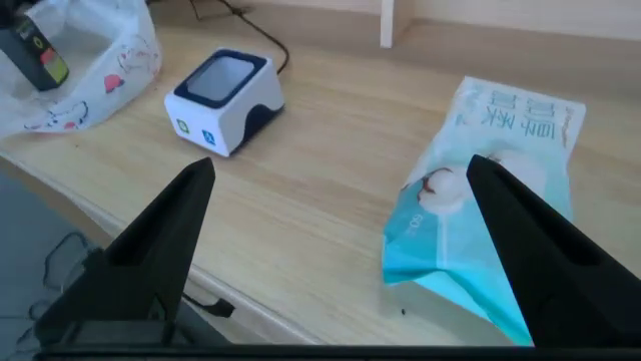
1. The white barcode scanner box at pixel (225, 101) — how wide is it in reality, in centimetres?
approx. 13.9 cm
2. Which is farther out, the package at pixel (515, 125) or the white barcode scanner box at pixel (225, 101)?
the white barcode scanner box
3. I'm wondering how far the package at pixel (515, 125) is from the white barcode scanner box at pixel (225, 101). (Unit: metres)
approx. 0.276 m
